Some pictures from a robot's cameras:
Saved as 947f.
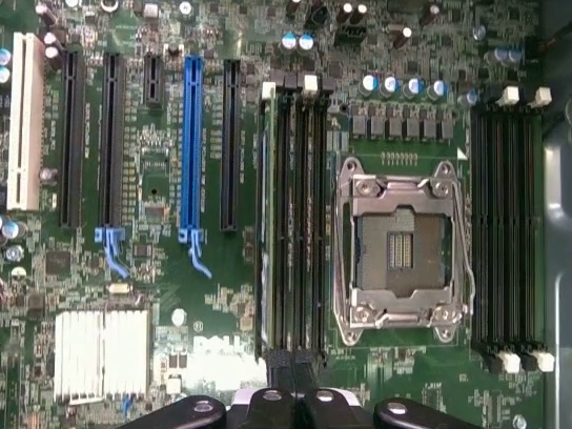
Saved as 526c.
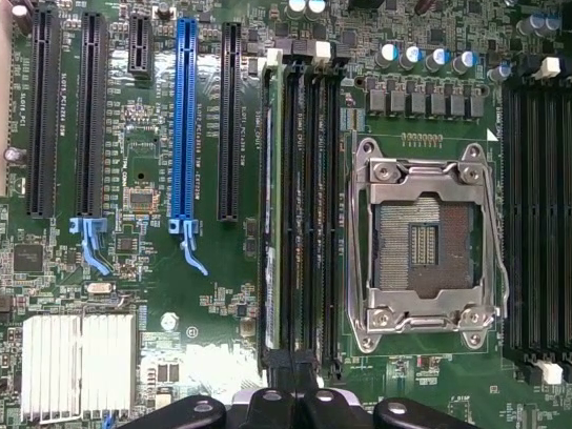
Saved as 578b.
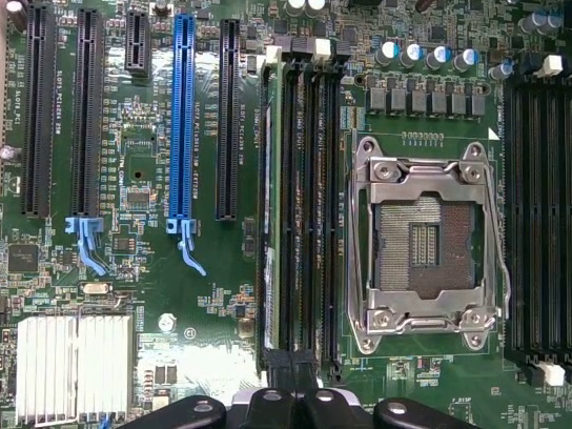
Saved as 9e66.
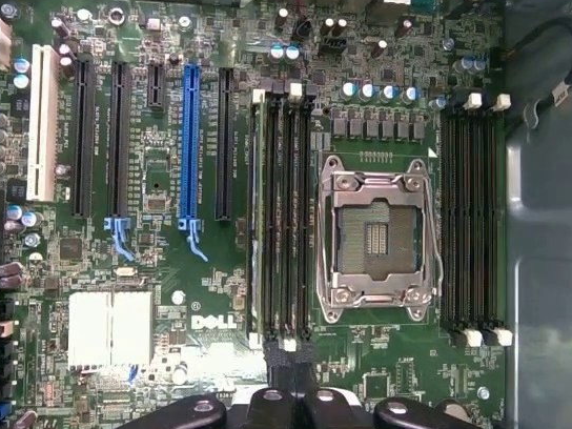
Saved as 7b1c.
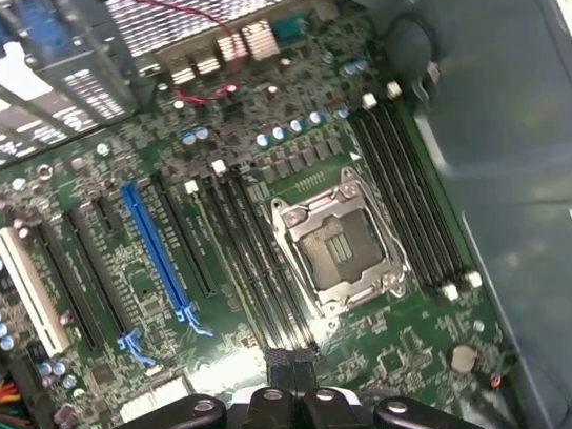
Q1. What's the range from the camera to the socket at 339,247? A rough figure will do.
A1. 12 inches

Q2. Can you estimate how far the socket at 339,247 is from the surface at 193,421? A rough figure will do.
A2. 9 inches

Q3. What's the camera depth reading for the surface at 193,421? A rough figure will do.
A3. 3 inches

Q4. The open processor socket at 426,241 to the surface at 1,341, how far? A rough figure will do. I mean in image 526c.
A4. 8 inches

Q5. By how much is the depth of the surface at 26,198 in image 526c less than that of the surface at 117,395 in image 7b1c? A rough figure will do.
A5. 4 inches

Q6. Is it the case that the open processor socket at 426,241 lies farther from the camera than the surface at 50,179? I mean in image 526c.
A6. yep

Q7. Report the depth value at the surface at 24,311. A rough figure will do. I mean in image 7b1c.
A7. 10 inches

